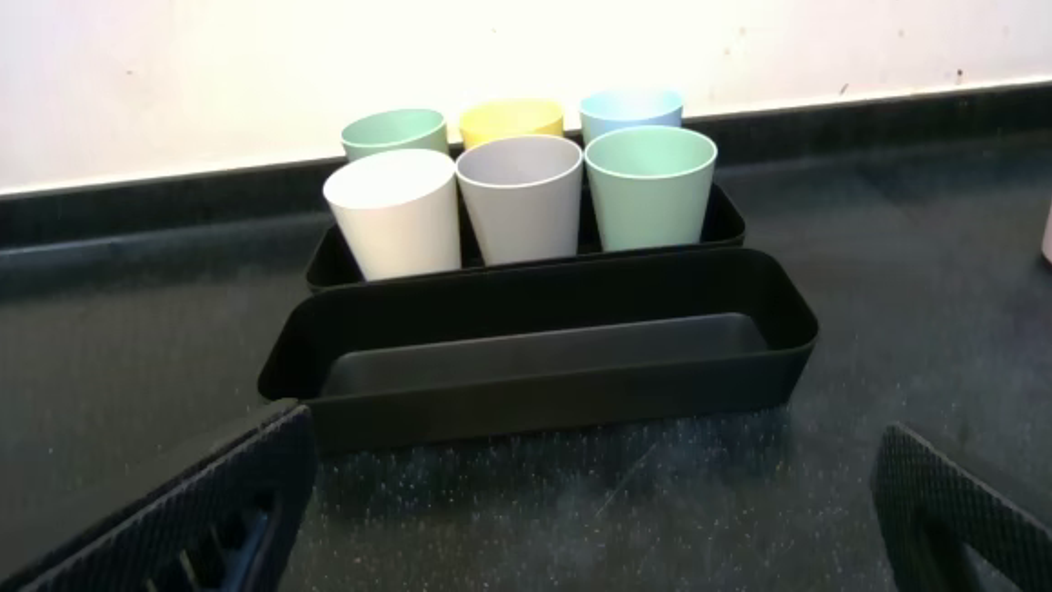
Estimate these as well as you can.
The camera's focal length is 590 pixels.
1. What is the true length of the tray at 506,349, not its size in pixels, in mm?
Approximately 264 millimeters.
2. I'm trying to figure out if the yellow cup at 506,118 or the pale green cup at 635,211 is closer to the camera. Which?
The pale green cup.
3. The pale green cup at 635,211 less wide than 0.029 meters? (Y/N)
N.
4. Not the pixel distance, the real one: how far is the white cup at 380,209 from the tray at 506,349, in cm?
Approximately 10.4 centimeters.
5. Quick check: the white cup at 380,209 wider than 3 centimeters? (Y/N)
Y.
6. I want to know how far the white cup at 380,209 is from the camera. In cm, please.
Approximately 31.3 centimeters.
